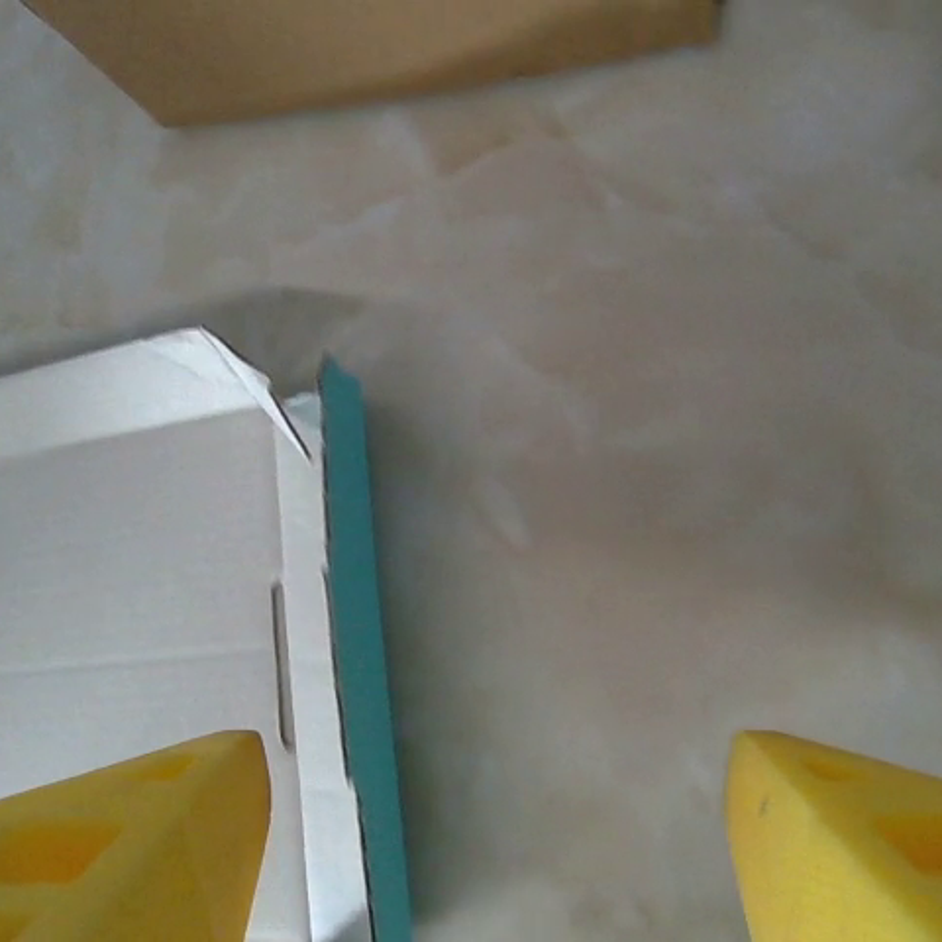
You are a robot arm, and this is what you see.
gripper tip distance to the brown cardboard box at (199, 59) (inches):
7.1
the paper box at (120, 550) fingertip range (inches):
6.1
